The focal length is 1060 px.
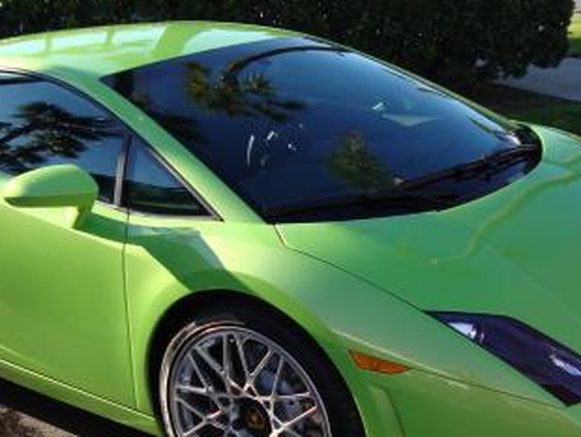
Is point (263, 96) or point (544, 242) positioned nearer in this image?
point (544, 242)

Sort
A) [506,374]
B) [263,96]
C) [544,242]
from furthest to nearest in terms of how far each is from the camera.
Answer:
[263,96] → [544,242] → [506,374]

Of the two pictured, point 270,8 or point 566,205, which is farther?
point 270,8

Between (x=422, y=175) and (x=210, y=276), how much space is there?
2.86 ft

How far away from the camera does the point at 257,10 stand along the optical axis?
27.6 ft

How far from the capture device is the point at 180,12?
26.3 ft

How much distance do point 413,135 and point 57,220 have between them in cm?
130

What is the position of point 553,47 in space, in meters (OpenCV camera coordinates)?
(2.39, -1.55, 9.84)

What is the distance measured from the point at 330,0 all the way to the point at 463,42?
4.53 ft

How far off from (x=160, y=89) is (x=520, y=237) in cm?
134

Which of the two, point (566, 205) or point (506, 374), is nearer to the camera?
point (506, 374)

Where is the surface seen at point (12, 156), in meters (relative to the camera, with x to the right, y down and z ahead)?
(-1.00, -0.22, 3.77)

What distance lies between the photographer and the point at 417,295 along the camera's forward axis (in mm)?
2885

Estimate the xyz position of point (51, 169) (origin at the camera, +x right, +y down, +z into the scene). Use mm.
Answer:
(-752, -154, 3304)

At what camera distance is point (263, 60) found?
13.2 feet

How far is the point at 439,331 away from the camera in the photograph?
2.81 meters

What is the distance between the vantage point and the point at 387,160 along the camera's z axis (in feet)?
11.8

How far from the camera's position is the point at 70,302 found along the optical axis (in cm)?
343

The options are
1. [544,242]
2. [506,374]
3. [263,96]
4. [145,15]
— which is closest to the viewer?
[506,374]

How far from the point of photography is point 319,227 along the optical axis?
124 inches

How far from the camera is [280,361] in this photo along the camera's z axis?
9.89 feet

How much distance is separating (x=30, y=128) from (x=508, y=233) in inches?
67.8

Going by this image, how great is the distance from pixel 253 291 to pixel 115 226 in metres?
0.60
